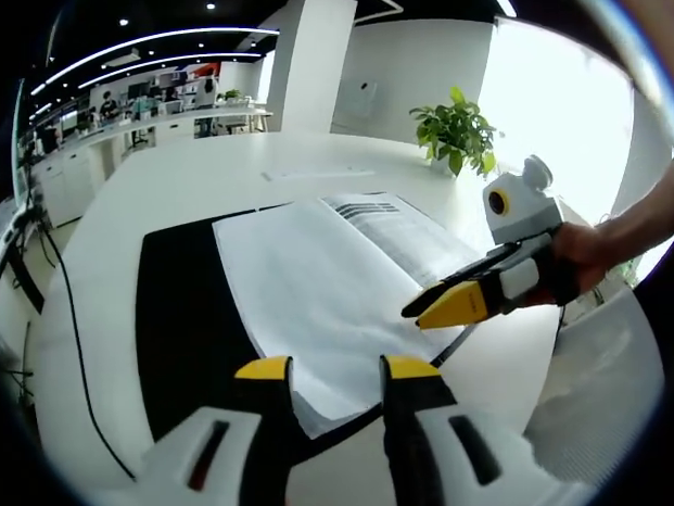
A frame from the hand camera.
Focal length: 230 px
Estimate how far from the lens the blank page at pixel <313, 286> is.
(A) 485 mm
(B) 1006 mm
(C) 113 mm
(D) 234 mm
D
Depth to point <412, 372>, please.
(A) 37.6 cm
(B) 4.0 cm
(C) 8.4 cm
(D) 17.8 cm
C
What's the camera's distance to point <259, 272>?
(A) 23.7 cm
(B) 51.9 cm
A
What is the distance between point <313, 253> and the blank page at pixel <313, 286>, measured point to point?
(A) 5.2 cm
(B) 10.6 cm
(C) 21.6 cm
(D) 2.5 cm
A
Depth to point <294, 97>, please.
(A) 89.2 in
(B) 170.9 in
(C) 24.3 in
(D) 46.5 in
A
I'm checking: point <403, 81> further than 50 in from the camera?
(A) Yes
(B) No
A
